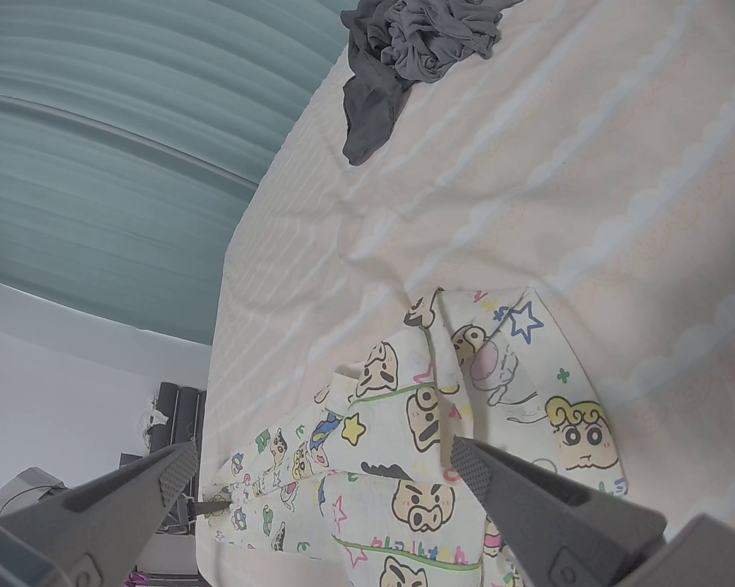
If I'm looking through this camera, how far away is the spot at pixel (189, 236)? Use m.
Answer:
It's about 1.536 m away.
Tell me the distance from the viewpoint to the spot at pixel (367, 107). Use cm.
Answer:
Close to 40.9 cm.
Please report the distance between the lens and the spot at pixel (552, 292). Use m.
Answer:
It's 0.163 m away.
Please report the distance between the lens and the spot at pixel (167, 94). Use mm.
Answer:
That's 937 mm.
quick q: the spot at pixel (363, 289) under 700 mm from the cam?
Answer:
yes
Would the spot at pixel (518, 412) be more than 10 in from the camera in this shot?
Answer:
no
